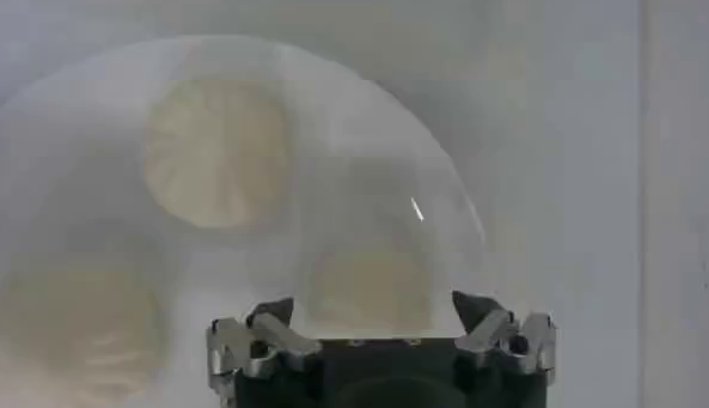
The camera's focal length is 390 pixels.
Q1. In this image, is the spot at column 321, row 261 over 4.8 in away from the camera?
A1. yes

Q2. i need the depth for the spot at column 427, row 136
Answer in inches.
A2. 9.9 in

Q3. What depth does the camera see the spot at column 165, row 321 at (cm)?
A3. 21.8 cm

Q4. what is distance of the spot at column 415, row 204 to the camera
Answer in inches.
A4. 10.2 in

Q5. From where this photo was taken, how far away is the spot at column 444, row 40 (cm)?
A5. 28.4 cm

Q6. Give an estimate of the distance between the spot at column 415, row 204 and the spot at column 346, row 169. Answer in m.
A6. 0.051 m

